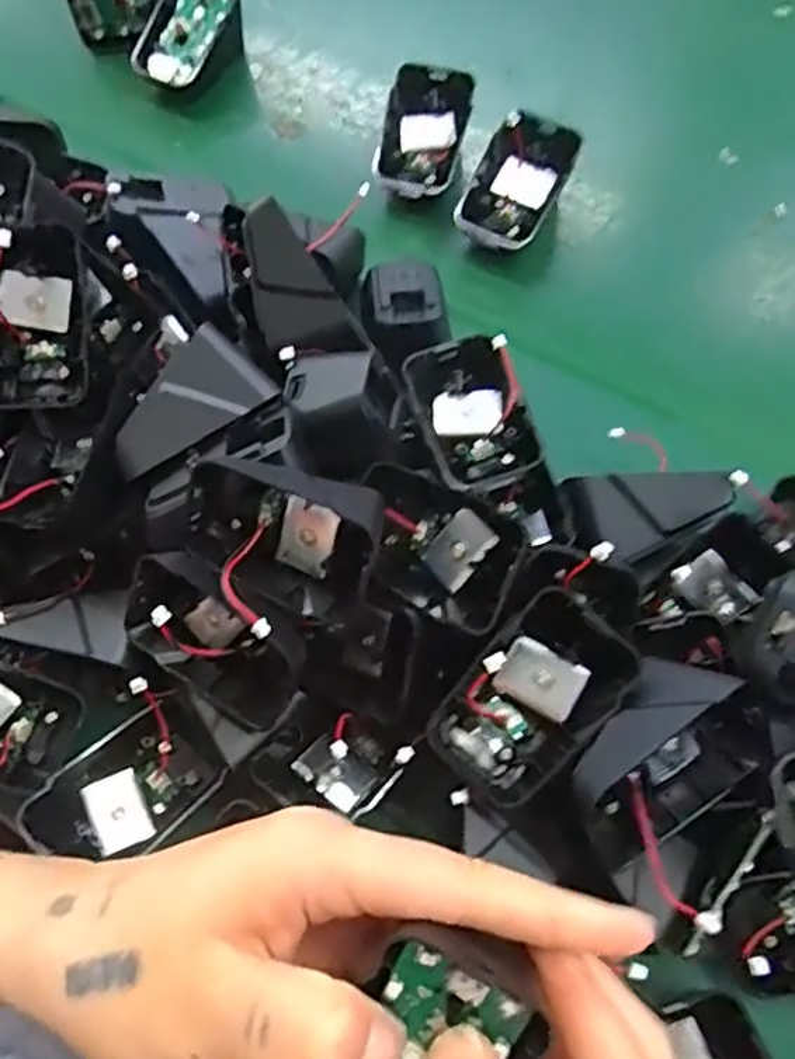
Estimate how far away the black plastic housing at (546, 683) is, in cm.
28.1
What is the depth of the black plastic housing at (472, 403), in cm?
35.1
